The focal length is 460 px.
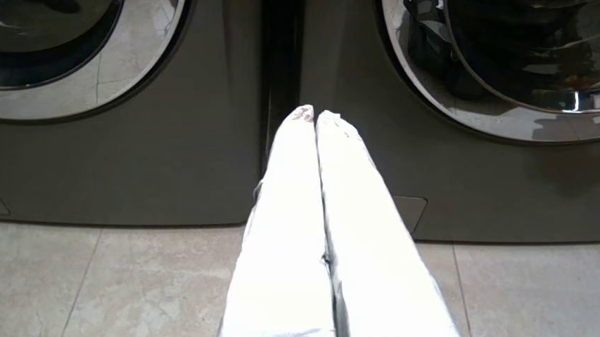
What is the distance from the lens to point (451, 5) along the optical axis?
501 millimetres

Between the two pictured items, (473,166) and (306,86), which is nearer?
(306,86)

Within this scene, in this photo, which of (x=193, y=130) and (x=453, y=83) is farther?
(x=193, y=130)

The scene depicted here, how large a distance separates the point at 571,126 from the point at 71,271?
816 mm

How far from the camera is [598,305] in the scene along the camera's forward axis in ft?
2.709

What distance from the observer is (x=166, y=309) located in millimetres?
770

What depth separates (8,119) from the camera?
0.616 m

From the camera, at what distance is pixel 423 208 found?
0.793m

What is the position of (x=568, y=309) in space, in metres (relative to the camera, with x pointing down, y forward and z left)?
(0.240, 0.818, -0.456)

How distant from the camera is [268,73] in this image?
25.19 inches

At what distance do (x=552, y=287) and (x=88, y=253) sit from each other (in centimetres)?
82.9

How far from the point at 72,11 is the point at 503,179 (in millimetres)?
646

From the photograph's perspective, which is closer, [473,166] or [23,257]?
[473,166]

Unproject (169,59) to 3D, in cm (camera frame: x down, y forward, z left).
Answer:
(-13.6, 56.1, 16.2)

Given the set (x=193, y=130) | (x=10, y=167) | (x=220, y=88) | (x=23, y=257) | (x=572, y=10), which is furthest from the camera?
(x=23, y=257)

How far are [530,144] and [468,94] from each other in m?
0.149

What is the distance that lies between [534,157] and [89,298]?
74.2cm

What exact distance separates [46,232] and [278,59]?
56.2 cm

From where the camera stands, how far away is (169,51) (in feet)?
1.815

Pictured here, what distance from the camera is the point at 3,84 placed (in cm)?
57.3

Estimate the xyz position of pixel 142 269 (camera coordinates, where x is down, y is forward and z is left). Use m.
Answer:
(0.179, 0.810, 0.280)

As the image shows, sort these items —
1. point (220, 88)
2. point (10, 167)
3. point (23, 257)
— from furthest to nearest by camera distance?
point (23, 257)
point (10, 167)
point (220, 88)

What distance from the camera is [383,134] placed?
655 mm
